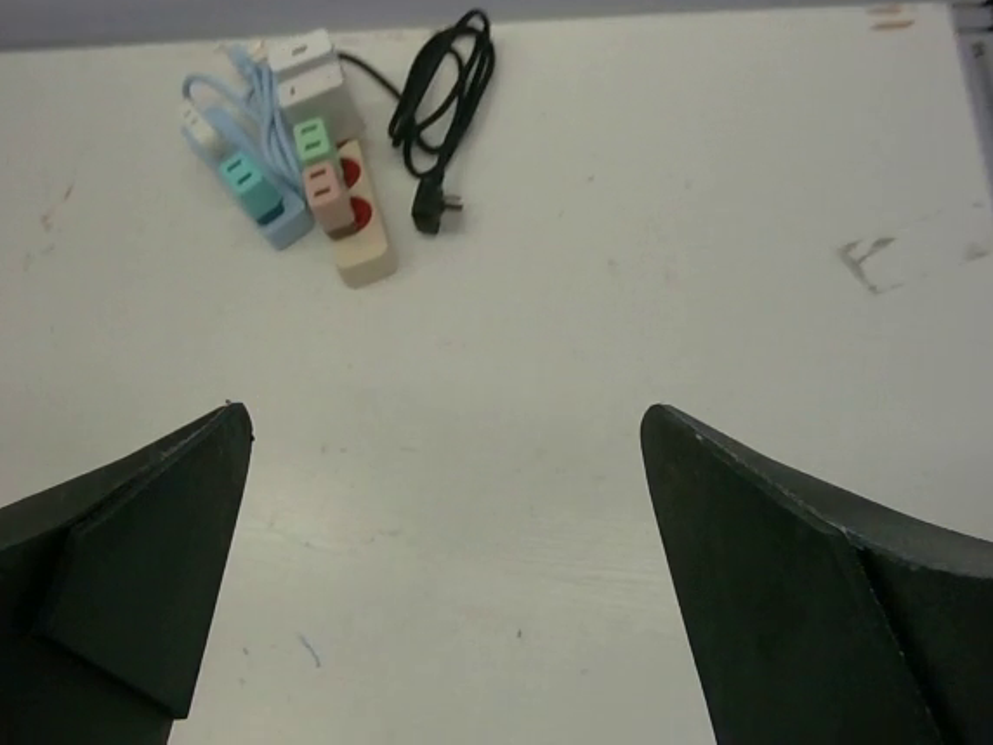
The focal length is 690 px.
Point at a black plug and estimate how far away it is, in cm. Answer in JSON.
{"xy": [431, 202], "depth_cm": 53.5}
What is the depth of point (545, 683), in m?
0.405
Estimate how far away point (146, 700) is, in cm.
10.1
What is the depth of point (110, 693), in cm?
9.0
